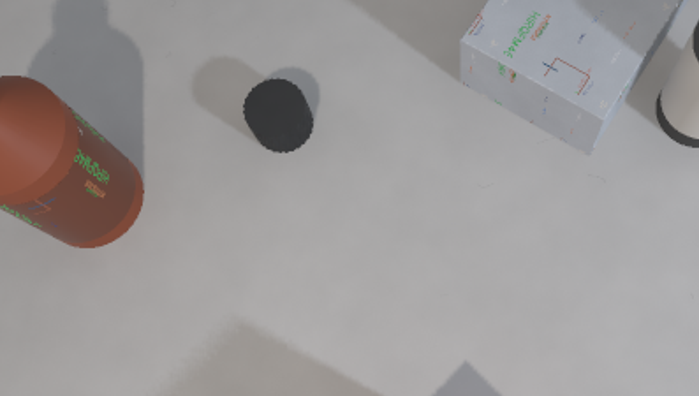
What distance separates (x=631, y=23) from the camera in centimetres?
48.2

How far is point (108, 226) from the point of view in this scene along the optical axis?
0.528 meters

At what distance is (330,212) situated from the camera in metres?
0.536

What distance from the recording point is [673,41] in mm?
539

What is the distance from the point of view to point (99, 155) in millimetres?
491

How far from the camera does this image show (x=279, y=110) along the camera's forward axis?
0.530m

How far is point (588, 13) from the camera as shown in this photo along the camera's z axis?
1.599ft

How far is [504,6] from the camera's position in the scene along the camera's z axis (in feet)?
1.627
